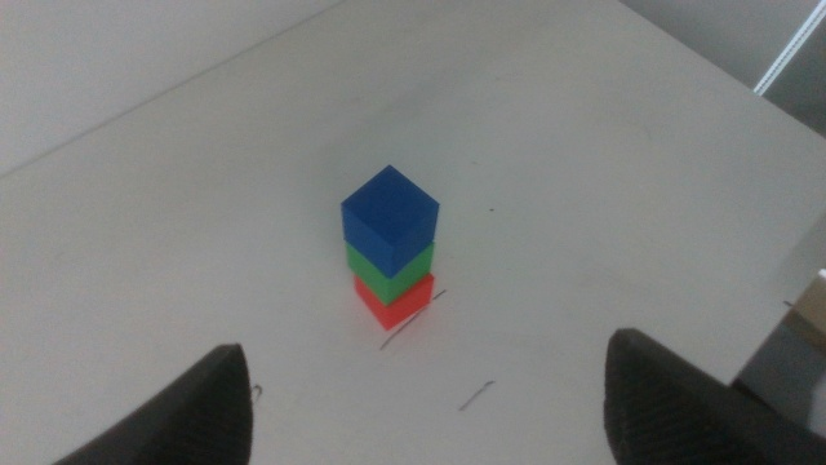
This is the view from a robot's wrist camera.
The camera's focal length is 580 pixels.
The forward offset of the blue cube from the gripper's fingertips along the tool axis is 276 millimeters.
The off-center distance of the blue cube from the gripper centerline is 20 millimeters left.
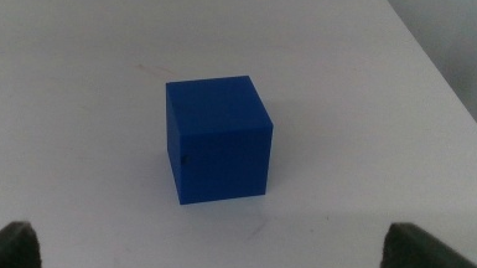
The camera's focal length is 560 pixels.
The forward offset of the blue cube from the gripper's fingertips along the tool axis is 170 millimeters.
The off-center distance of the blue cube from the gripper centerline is 14 millimeters right.
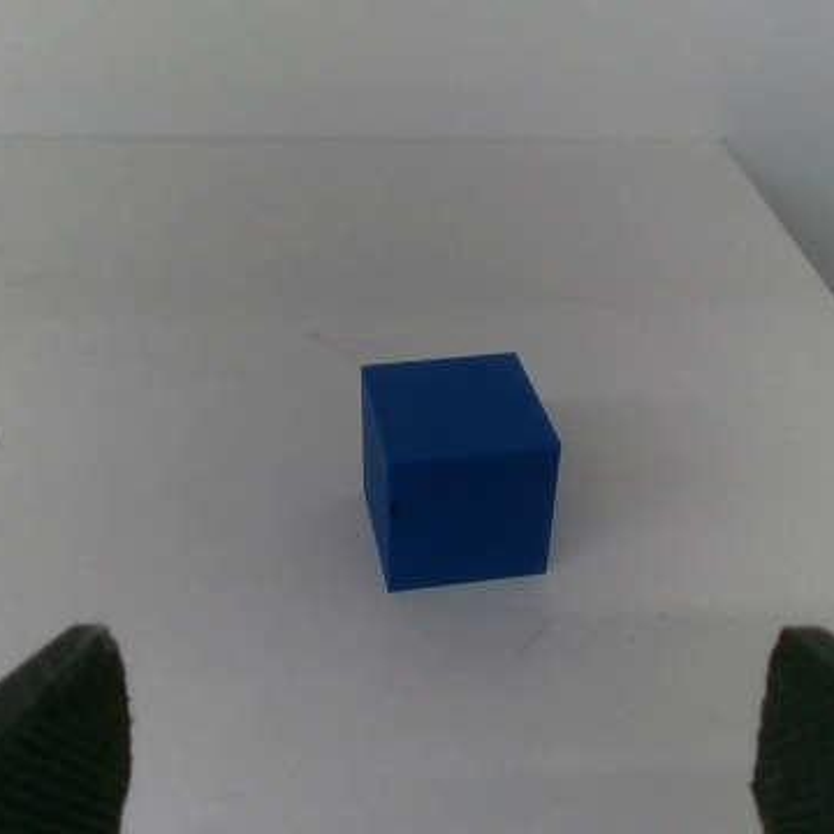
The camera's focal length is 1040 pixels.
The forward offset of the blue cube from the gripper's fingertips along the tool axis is 176 millimeters.
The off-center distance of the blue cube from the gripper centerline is 12 millimeters right.
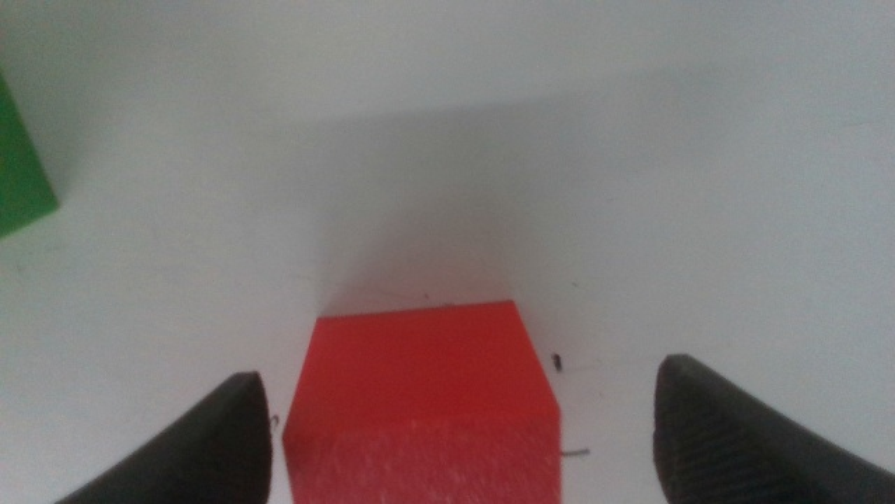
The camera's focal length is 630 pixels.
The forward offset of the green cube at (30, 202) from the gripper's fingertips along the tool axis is 29 millimeters.
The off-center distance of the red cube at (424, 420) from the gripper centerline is 9 millimeters left.
